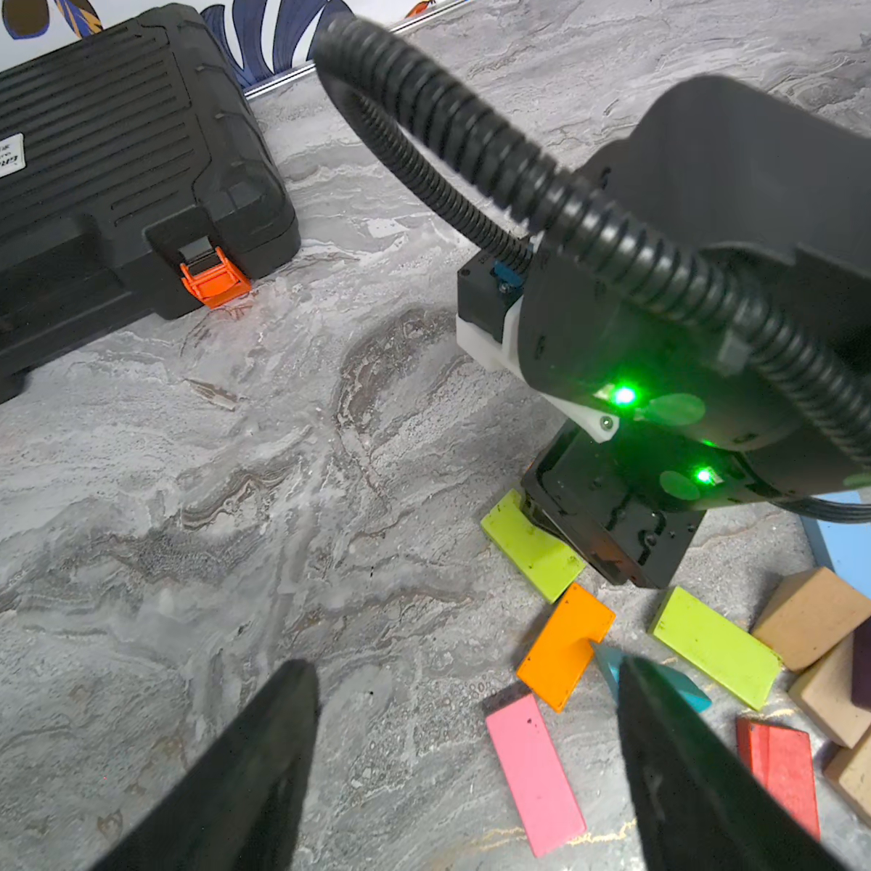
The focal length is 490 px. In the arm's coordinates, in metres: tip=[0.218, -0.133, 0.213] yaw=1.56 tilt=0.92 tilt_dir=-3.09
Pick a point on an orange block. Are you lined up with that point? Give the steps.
Orange block: at (558, 660)
Going straight down, the gripper lands at: (497, 671)
Offset right in the image ≈ 0.034 m
Offset up in the image ≈ 0.004 m
Image right, in the arm's axes = (cos(yaw), sin(yaw)) = (cos(1.56), sin(1.56)) = (0.011, 1.000)
Image up, in the arm's axes = (-sin(yaw), cos(yaw)) = (-1.000, 0.011)
Move = offset right · image right + offset up · image up = 0.034 · (0.011, 1.000) + 0.004 · (-1.000, 0.011) = (-0.004, 0.034) m
Goal = tip + move = (0.218, -0.133) + (-0.004, 0.034) = (0.214, -0.099) m
Distance to move = √((-0.004)² + 0.034²) = 0.034 m
Lined up (within 0.02 m)? 0.034 ≥ 0.02, so no
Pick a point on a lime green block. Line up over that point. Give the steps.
Lime green block: at (693, 630)
Going straight down, the gripper lands at: (497, 671)
Offset right in the image ≈ 0.109 m
Offset up in the image ≈ 0.018 m
Image right, in the arm's axes = (cos(yaw), sin(yaw)) = (cos(1.56), sin(1.56)) = (0.011, 1.000)
Image up, in the arm's axes = (-sin(yaw), cos(yaw)) = (-1.000, 0.011)
Move = offset right · image right + offset up · image up = 0.109 · (0.011, 1.000) + 0.018 · (-1.000, 0.011) = (-0.017, 0.109) m
Goal = tip + move = (0.218, -0.133) + (-0.017, 0.109) = (0.201, -0.024) m
Distance to move = √((-0.017)² + 0.109²) = 0.110 m
Already lined up (within 0.02 m)? 0.110 ≥ 0.02, so no
